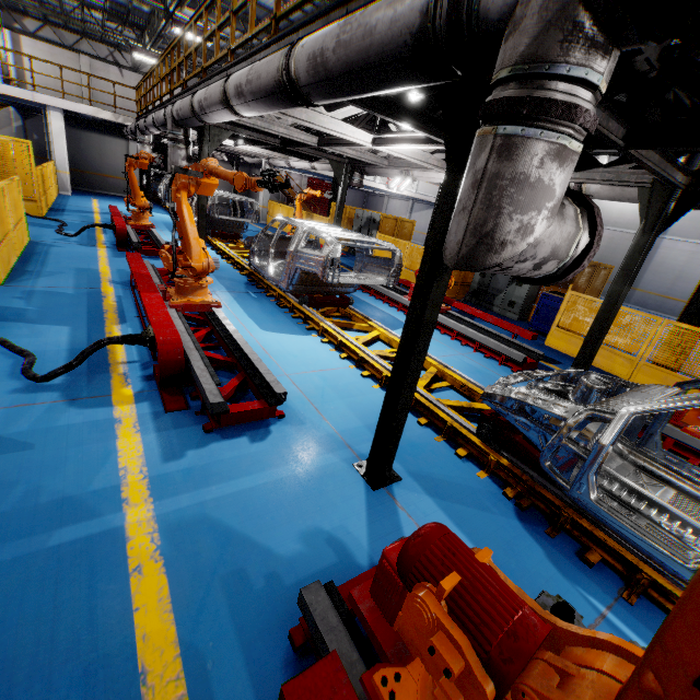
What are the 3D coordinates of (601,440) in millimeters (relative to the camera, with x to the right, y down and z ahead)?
(2020, 726, 2816)

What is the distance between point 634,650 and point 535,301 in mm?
11847

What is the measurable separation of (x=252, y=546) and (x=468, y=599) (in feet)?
6.01

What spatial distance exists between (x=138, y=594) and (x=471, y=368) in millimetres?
5979

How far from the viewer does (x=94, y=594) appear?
6.95ft

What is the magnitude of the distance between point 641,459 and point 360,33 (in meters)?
4.97

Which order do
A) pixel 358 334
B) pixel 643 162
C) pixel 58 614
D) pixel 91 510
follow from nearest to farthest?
pixel 58 614 → pixel 91 510 → pixel 643 162 → pixel 358 334

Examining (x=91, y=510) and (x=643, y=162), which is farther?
(x=643, y=162)

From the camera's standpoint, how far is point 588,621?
8.41ft

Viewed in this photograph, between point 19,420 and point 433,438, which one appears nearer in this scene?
point 19,420

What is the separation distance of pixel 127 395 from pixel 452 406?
13.3ft

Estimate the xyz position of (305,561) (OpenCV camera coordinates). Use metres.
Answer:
(-0.32, 1.55, 2.56)

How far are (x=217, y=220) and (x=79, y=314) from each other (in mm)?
8880

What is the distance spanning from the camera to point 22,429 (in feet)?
10.4

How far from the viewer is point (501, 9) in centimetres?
158

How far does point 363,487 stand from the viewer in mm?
3350

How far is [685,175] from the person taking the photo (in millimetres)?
4355

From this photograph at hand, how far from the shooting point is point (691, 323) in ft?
25.2

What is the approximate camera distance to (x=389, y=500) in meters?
3.26

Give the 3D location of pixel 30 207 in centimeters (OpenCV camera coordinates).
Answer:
(-1050, -469, 1149)

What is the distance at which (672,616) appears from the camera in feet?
2.54

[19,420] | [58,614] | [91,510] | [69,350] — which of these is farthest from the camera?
[69,350]

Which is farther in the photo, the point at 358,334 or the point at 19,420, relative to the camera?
the point at 358,334
